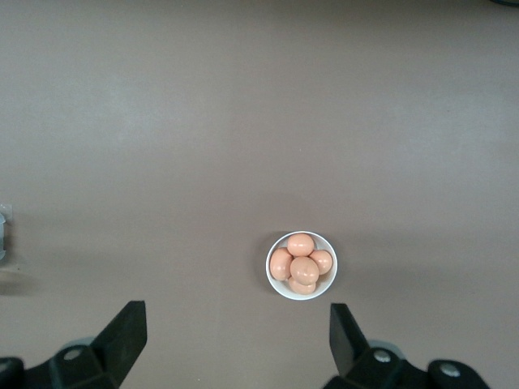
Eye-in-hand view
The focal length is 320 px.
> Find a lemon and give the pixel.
I don't see the lemon anywhere in the frame.
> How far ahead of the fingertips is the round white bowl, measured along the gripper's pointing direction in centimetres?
I'd say 34.9 centimetres.
